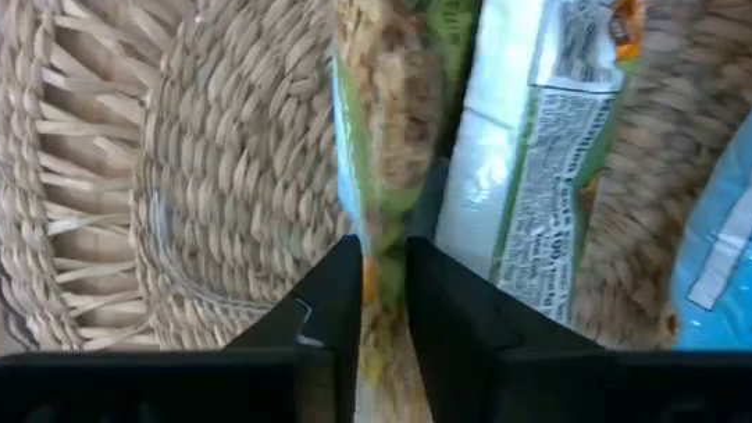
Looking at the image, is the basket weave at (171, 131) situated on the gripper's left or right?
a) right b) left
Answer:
b) left
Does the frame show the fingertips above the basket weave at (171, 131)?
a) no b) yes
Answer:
a) no
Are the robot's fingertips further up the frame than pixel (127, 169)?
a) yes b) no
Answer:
b) no
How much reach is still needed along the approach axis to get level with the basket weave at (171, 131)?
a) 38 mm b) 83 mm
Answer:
a) 38 mm
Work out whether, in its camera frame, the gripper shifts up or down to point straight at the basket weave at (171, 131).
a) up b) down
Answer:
a) up
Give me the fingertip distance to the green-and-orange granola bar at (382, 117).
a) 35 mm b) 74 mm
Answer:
a) 35 mm
